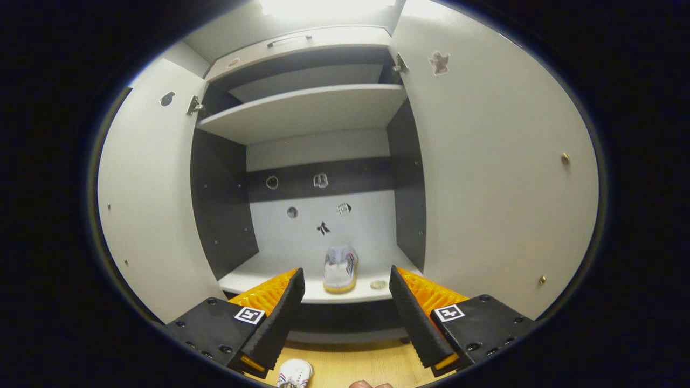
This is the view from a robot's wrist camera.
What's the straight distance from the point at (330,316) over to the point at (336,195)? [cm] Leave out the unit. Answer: 43.7
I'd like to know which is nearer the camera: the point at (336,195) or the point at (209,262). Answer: point at (209,262)
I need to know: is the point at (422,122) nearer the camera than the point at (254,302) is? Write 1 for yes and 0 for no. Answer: 0
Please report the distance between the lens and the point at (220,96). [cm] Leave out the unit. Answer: 30.1
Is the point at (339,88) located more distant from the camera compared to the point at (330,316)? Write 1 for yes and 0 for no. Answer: 0
